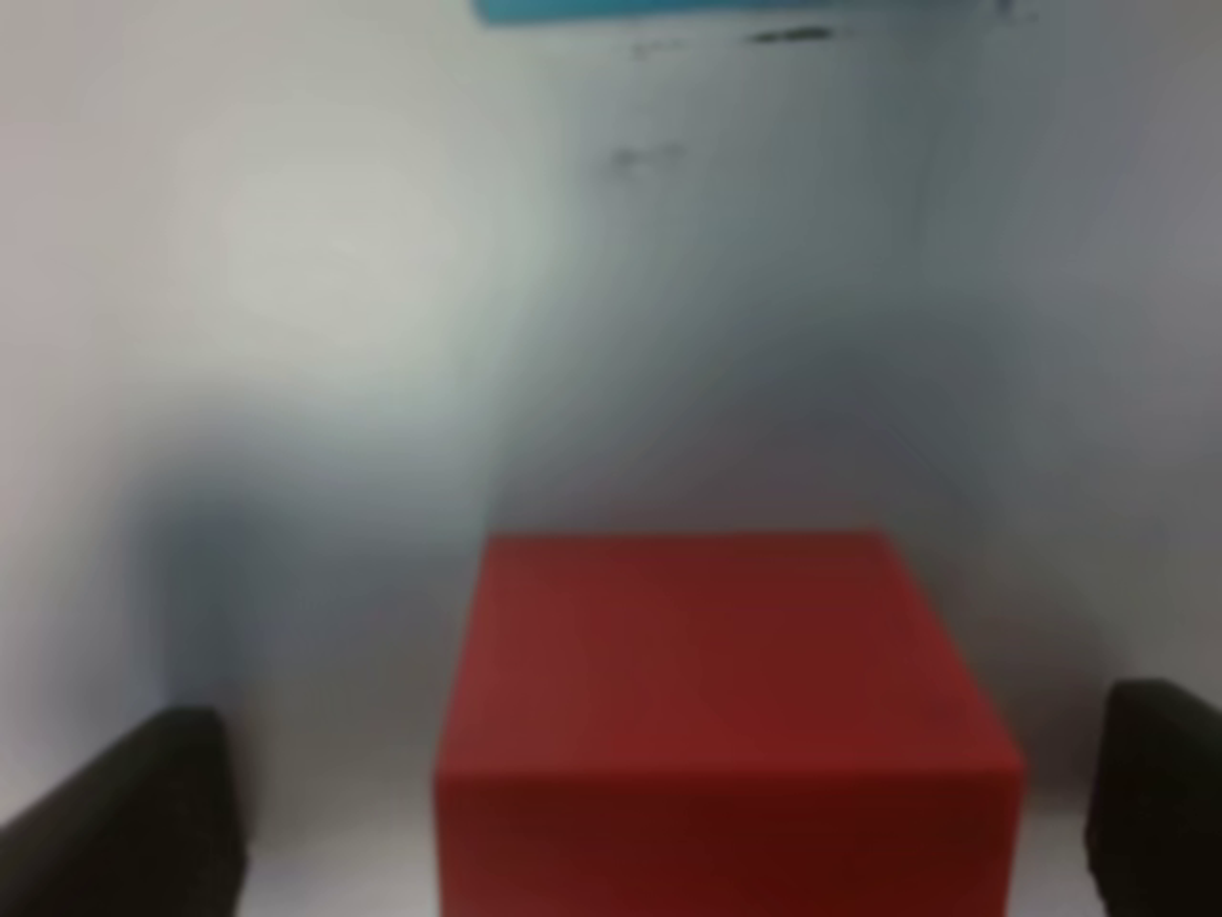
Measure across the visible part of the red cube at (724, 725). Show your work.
Real size ~ 4.2 cm
Edges: (445, 725), (1003, 725)
Size in the image = 1003 - 445 = 558 px
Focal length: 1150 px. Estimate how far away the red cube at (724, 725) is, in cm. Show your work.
Depth = focal length * real size / size in the image = 1150 * 4.2 / 558 = 8.7 cm
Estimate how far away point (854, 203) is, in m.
0.111
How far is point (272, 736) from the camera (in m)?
0.127
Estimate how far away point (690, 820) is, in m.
0.083
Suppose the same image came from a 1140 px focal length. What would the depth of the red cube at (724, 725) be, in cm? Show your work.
Depth = focal length * real size / size in the image = 1140 * 4.2 / 558 = 8.6 cm
